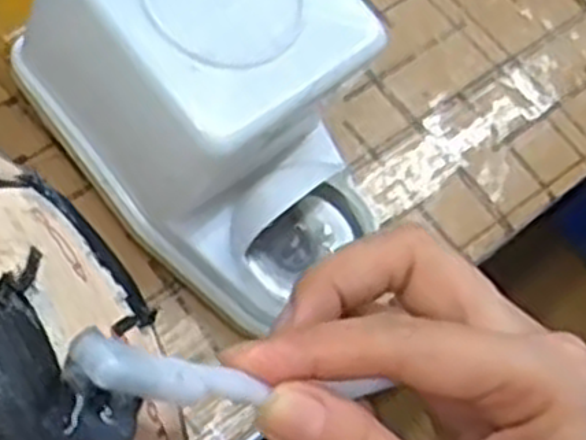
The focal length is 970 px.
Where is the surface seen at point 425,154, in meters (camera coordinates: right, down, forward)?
(0.063, -0.033, 0.520)

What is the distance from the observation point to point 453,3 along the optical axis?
0.57 metres

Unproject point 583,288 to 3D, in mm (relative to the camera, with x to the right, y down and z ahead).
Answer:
(401, 100, 1520)

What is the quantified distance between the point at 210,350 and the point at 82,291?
0.696 ft

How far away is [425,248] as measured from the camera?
10.83 inches

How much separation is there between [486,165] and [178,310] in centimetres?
18.2

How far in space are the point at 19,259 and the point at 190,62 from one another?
16.4 centimetres

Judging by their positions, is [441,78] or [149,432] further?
[441,78]

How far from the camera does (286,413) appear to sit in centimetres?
24.5

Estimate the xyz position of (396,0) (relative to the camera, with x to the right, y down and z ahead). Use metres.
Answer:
(0.053, -0.120, 0.563)

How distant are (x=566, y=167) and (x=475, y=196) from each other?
0.06 meters

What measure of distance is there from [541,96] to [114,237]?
0.800 feet

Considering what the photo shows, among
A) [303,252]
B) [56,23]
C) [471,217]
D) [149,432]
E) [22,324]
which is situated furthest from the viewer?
[471,217]

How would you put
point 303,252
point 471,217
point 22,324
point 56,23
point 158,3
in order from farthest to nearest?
point 471,217 > point 303,252 > point 56,23 > point 158,3 > point 22,324

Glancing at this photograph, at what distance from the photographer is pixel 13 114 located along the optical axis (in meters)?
0.47

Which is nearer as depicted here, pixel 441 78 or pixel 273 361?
pixel 273 361

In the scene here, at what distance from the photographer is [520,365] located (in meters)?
0.25

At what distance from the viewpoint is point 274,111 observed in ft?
1.22

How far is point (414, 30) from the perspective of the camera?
21.83 inches

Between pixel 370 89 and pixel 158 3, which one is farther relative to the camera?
pixel 370 89

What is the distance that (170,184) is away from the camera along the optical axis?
416 millimetres

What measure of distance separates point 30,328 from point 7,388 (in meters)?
0.02

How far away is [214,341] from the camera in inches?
17.52
